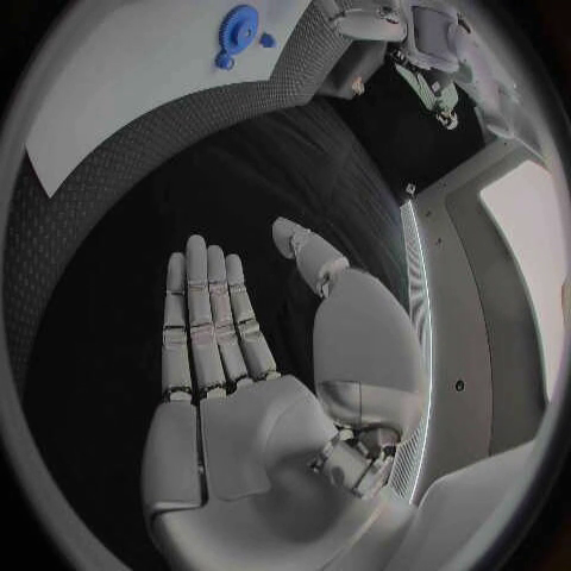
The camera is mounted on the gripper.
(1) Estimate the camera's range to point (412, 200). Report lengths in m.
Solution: Estimated at 2.372m.
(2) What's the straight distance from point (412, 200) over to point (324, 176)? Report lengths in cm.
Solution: About 260.7cm apart.
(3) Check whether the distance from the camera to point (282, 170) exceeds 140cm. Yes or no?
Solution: no
